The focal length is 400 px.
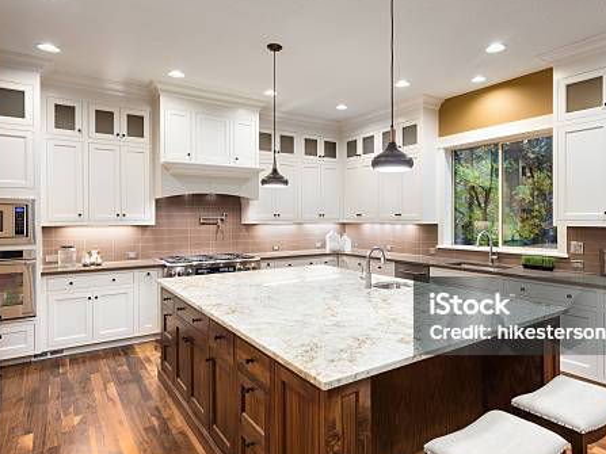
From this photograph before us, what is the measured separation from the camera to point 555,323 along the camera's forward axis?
2174mm

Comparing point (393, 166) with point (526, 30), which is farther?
point (526, 30)

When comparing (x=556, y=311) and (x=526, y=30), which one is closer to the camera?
(x=556, y=311)

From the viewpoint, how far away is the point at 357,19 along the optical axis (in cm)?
298

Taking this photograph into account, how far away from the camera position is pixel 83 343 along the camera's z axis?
4.44 metres

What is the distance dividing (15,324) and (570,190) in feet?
17.3

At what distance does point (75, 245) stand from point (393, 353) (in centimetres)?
436

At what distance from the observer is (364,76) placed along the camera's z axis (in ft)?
13.9

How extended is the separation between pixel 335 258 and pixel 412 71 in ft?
10.0

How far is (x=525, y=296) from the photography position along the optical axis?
140 inches

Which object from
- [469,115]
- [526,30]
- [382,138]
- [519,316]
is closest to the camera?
[519,316]

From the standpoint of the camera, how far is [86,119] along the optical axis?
181 inches

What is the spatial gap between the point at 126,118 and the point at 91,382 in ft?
9.30

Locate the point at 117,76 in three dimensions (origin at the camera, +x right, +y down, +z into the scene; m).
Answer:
(-1.92, -1.57, 4.40)

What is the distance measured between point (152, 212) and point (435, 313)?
3806mm

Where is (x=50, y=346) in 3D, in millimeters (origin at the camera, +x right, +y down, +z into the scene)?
(-2498, 1191, 4296)

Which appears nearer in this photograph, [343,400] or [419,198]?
[343,400]

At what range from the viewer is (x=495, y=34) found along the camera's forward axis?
3.13 metres

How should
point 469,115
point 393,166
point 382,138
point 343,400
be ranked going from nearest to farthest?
point 343,400, point 393,166, point 469,115, point 382,138

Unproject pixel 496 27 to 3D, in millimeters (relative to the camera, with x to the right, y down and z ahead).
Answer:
(1516, -1555, 3013)

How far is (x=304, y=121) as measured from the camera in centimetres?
604

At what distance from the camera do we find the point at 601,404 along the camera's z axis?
1.66 meters

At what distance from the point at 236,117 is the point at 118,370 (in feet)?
10.1
